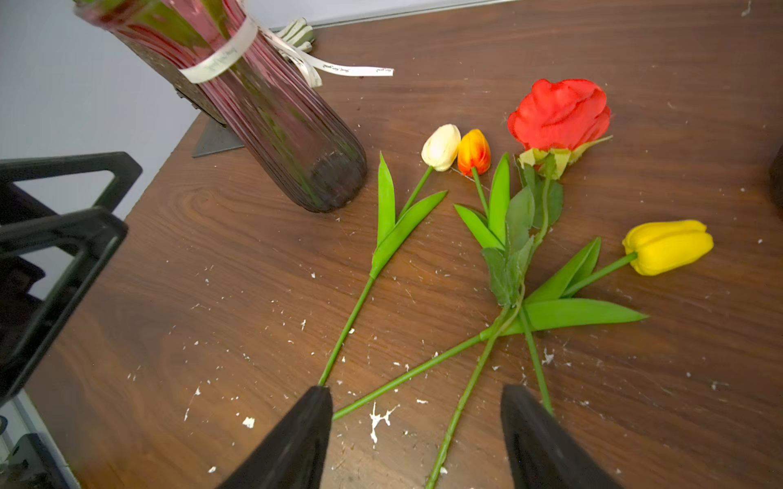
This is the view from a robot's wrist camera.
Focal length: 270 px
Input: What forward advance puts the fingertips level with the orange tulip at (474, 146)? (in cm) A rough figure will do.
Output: 22cm
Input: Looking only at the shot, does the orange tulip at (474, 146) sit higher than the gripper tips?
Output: yes
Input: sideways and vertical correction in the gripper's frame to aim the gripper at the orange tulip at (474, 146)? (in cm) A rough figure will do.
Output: 7cm right, 5cm up
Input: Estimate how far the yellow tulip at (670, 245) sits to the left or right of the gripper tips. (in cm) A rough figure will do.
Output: 18cm right
